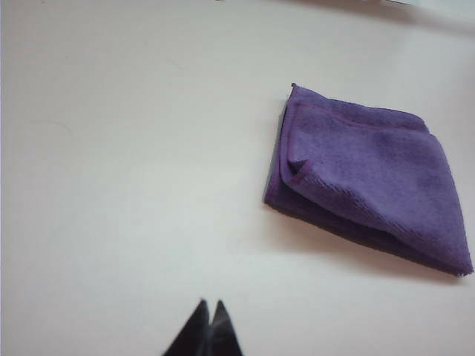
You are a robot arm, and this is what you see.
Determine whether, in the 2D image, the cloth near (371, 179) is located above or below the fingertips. Above.
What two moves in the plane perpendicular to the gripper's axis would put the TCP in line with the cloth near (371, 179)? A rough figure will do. Right 109 mm, down 51 mm.
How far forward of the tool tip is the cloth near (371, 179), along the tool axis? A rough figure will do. 172 mm.
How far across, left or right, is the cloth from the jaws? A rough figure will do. Right 109 mm.
